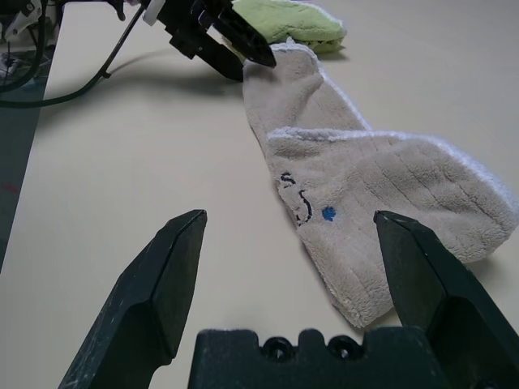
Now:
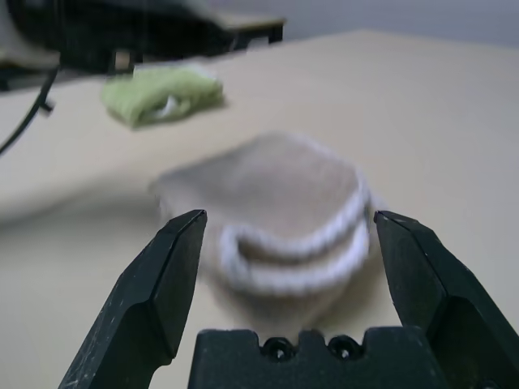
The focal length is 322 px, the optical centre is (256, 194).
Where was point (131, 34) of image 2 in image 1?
out of view
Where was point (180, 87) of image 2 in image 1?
[302, 27]
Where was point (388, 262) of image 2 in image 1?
on the gripper
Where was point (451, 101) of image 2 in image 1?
out of view
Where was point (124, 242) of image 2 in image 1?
[226, 173]
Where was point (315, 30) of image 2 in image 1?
out of view
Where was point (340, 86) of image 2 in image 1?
[474, 64]
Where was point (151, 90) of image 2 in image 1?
[273, 25]
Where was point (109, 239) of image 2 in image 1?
[212, 166]
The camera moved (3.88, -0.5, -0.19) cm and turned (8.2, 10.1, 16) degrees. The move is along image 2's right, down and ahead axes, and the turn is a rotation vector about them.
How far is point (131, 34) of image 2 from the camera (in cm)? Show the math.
In image 1: out of view, so can't triangulate
Depth by eye: about 17.8 cm
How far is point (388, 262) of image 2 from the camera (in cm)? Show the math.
In image 1: it moves with the camera, so can't triangulate
Depth by eye: about 11.0 cm
